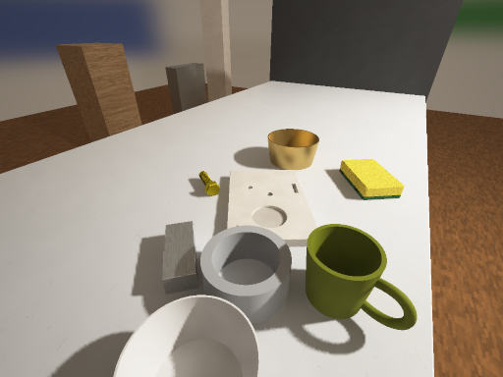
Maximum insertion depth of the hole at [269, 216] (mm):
5
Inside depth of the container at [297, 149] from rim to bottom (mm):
48
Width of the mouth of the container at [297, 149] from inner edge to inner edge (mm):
108
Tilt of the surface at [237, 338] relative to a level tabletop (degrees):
73
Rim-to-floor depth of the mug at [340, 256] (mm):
70
